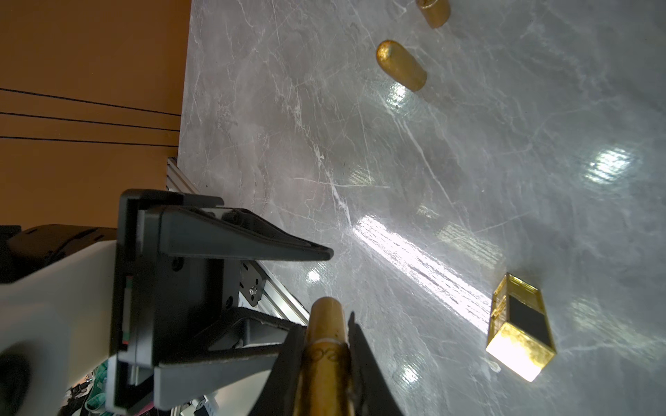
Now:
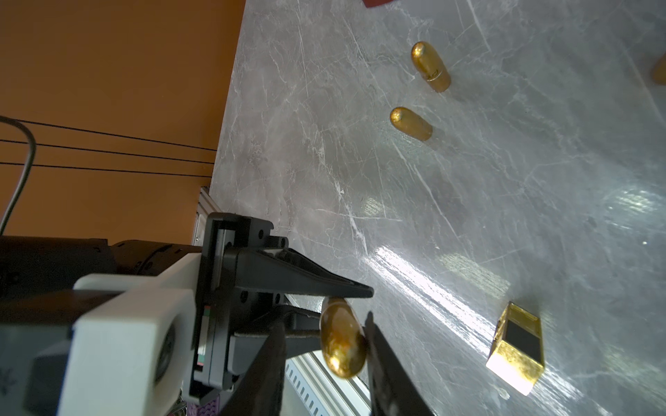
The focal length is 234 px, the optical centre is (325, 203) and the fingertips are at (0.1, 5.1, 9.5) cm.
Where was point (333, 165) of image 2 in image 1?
[311, 125]
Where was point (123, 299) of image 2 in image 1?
out of view
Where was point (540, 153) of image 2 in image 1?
[556, 99]
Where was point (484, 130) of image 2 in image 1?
[489, 73]
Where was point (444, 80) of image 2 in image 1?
[442, 10]
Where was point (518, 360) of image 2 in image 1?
[525, 344]
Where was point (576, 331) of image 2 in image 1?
[580, 302]
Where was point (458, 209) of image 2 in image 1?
[453, 171]
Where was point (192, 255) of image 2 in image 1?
[101, 244]
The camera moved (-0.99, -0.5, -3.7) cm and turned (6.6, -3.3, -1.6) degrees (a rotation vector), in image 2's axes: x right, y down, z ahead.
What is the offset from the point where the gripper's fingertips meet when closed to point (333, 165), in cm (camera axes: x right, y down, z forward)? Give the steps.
In image 1: (311, 125)
Lens distortion: small, but non-square pixels can throw off triangulation
Estimated depth ~ 34.0 cm
Right of the camera ~ 1.1 cm
Down from the camera ~ -5.2 cm
From the fingertips = (right, down, depth) - fingertips = (1.1, -5.2, 34.0) - (0.1, 5.1, 9.5) = (1.0, -10.3, 24.5) cm
Would the fingertips close on that exact spot? no
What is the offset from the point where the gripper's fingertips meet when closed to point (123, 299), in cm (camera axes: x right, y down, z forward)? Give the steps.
In image 1: out of view, so can't triangulate
Estimated depth ~ 7.5 cm
Right of the camera ~ -6.5 cm
Down from the camera ~ 2.9 cm
From the fingertips = (right, down, depth) - fingertips = (-6.5, 2.9, 7.5) - (0.1, 5.1, 9.5) = (-6.6, -2.2, -2.0) cm
Would the fingertips close on that exact spot? no
